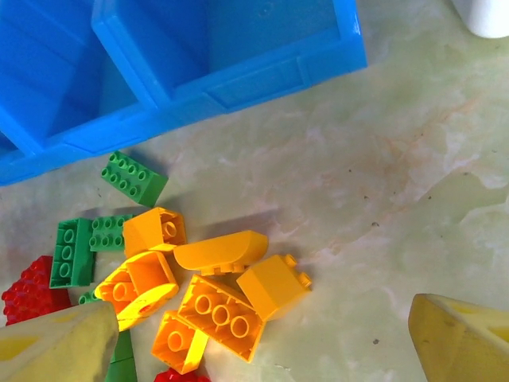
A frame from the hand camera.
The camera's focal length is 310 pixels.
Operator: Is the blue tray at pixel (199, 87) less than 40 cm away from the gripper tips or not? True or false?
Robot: True.
